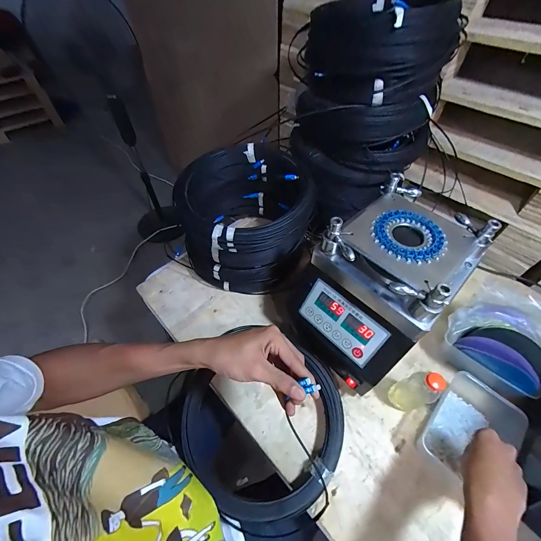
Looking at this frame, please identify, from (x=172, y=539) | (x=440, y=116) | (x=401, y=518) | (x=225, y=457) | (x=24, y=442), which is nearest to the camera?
(x=24, y=442)

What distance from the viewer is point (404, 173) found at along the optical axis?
80.6cm

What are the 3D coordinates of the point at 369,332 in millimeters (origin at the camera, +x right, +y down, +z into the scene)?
(169, 107, 449)

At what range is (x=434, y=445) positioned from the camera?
1.571 feet

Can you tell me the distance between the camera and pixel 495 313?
53.1cm

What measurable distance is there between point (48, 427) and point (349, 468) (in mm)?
466

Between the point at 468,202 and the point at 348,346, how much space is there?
0.67 metres

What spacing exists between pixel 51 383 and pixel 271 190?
64.4 centimetres

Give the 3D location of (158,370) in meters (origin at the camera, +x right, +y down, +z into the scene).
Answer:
(-0.149, 0.133, 0.350)

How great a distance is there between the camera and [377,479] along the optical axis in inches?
17.89

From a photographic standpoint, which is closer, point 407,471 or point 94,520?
point 94,520

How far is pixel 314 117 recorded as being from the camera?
2.008 feet

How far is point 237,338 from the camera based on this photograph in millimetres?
331

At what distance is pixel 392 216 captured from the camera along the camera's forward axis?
0.46 m

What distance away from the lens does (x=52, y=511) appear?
0.19m

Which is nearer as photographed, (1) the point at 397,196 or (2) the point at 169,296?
(1) the point at 397,196

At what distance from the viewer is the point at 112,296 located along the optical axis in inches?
64.21

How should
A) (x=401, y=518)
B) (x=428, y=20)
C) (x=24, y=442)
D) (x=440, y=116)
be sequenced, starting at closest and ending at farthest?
(x=24, y=442) → (x=401, y=518) → (x=428, y=20) → (x=440, y=116)

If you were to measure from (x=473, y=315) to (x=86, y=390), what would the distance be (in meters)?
0.69

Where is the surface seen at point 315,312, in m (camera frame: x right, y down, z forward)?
(0.085, 0.080, 0.501)

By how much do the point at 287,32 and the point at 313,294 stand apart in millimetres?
1097

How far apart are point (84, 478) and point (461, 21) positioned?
0.96 m

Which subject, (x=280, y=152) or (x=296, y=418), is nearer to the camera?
(x=296, y=418)
